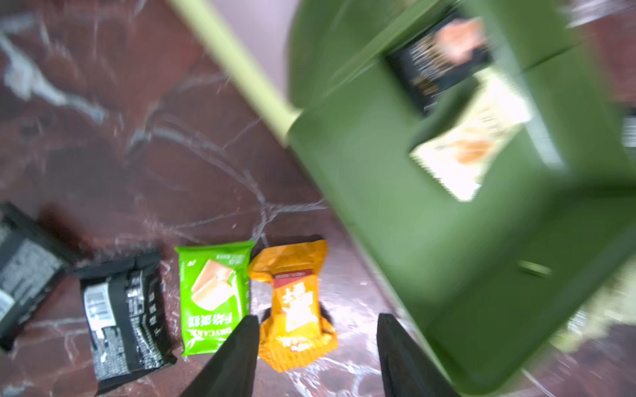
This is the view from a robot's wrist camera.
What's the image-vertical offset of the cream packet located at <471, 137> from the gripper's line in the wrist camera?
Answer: up by 5.0 cm
